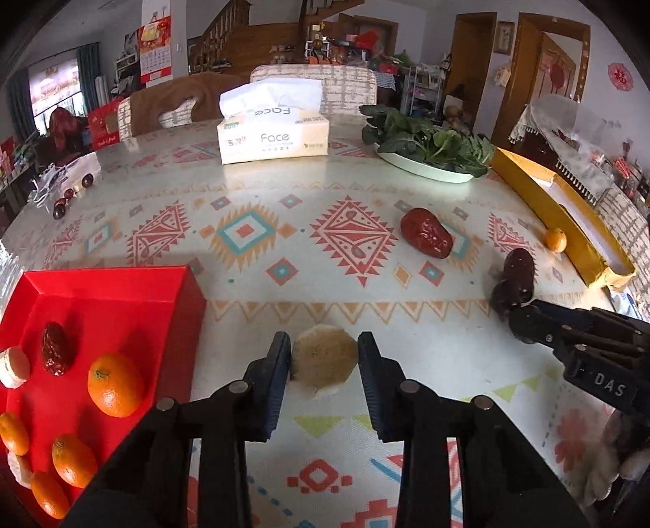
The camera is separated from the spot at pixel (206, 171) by 10.9in.
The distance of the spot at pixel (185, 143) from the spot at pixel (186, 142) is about 0.1in.
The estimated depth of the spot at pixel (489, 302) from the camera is 6.5in.
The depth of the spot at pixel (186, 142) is 14.3in.
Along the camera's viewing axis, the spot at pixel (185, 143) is 14.3in out.
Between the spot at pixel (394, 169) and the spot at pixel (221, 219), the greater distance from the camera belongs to the spot at pixel (394, 169).
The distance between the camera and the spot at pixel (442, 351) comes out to 5.5in.
